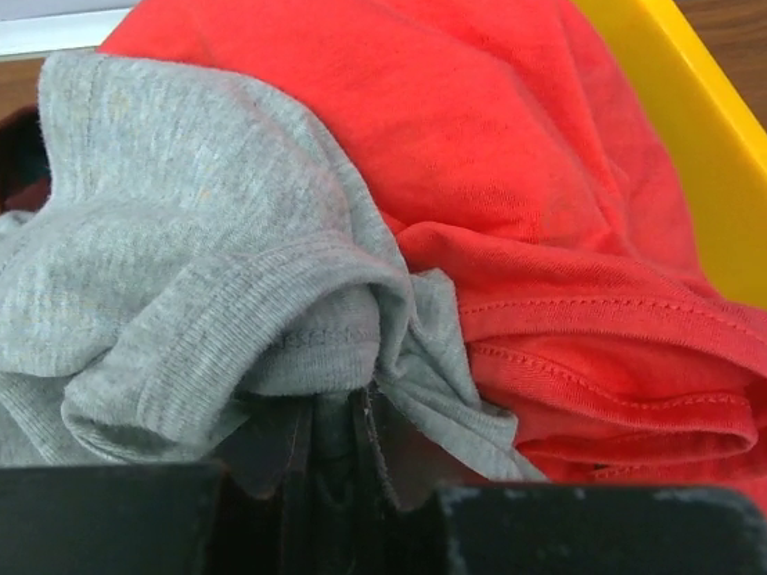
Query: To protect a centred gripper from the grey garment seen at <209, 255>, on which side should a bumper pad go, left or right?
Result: Left.
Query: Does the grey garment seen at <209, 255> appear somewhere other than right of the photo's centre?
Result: Yes.
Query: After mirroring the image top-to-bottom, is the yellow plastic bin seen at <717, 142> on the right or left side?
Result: Right.
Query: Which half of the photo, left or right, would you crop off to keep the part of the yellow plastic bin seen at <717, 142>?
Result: Left.
